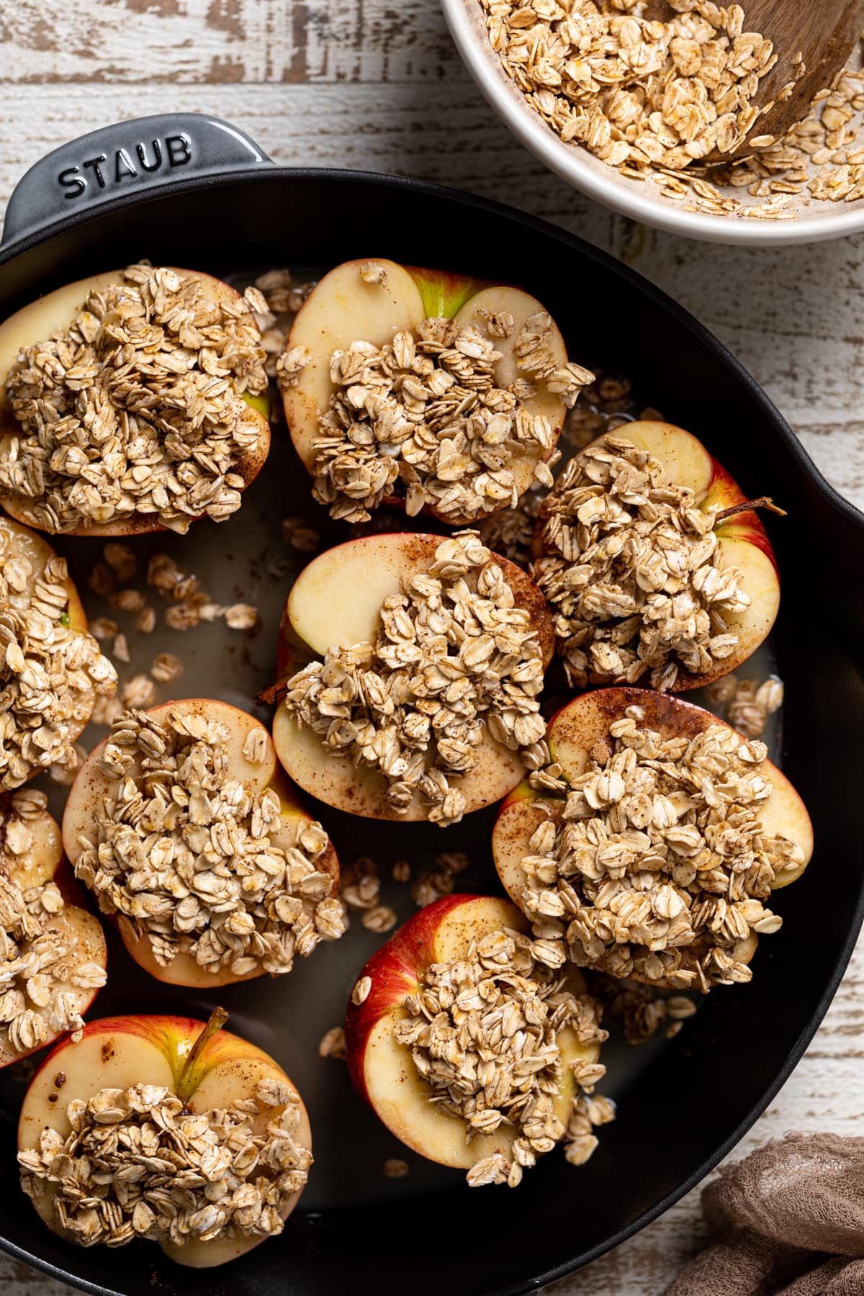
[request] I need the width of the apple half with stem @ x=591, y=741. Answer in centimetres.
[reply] around 7.2 cm
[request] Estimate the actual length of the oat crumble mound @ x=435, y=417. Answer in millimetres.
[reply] around 70 mm
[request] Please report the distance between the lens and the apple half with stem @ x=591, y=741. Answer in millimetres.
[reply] around 440 mm
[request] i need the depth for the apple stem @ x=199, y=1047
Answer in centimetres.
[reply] around 43.1 cm
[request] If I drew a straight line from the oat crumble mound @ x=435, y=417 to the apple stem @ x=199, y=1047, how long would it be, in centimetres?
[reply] around 16.6 cm
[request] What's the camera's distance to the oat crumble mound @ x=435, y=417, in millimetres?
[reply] around 432 mm
